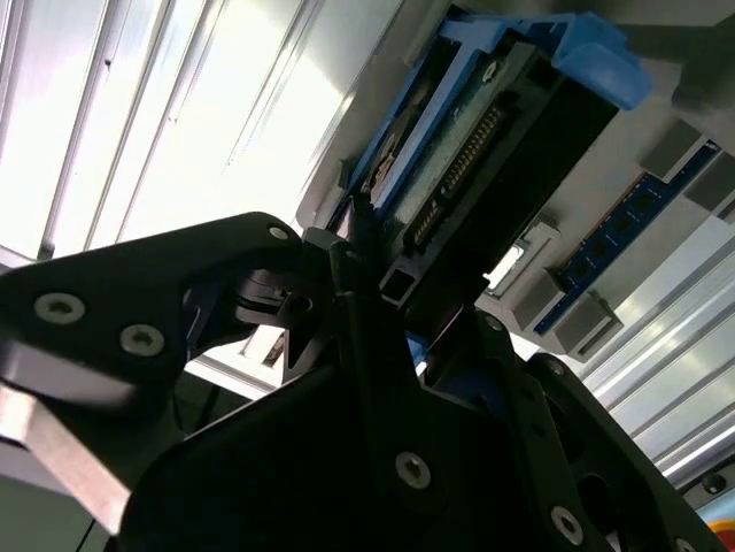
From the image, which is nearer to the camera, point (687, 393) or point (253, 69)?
point (253, 69)

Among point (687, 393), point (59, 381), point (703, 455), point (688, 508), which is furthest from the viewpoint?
point (703, 455)

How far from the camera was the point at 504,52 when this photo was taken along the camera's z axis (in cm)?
11.5

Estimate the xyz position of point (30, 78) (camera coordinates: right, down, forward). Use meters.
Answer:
(-0.177, -0.103, 0.237)

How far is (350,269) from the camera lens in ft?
0.364

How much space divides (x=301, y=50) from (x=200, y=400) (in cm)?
129.8

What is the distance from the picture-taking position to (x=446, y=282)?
0.117m

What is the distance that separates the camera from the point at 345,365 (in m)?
0.083

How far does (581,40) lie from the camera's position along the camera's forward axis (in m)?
0.090

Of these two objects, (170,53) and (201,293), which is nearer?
(201,293)

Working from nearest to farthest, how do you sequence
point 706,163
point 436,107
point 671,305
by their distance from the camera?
1. point 436,107
2. point 706,163
3. point 671,305

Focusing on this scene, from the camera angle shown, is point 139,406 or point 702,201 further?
point 702,201

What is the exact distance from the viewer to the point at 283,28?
0.733 feet

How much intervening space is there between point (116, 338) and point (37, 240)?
0.280 m

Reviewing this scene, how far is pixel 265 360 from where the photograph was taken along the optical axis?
332mm

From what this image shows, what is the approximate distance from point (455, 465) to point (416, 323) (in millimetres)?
52

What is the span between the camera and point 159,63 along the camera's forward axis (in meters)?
0.233

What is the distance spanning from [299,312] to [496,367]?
48mm

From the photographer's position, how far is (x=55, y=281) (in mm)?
70

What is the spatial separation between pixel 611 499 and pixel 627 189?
21.1 cm

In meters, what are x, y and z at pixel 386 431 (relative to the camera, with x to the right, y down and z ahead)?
(0.003, 0.023, 0.068)

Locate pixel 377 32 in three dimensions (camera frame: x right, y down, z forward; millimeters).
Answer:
(6, -119, 224)
